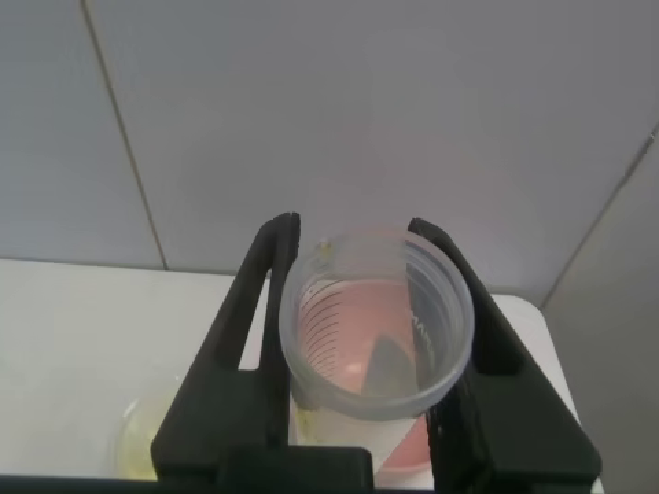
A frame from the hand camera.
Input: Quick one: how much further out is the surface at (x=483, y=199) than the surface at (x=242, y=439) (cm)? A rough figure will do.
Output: 32 centimeters
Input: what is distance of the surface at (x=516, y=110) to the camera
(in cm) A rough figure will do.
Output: 33 centimeters
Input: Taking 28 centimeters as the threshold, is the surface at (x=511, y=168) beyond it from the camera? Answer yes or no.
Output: Yes
